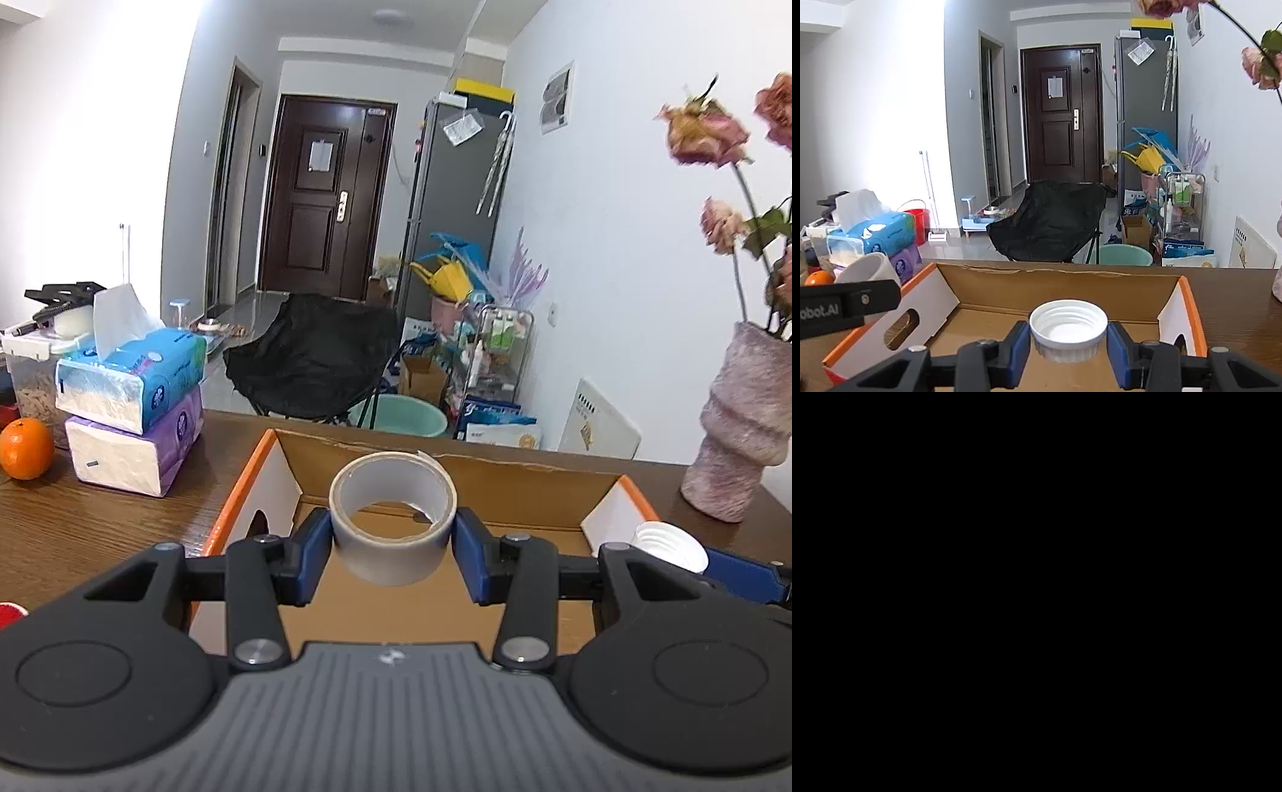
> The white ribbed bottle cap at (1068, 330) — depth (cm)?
13 centimetres
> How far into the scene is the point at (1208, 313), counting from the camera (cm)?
37 centimetres
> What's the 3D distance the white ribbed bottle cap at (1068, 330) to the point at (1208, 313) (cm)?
33 centimetres
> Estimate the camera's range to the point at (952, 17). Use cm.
262 centimetres
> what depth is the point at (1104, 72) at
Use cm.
436 centimetres
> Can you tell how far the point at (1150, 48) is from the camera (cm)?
260 centimetres
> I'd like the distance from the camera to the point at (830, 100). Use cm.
288 centimetres
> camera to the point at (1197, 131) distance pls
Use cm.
201 centimetres
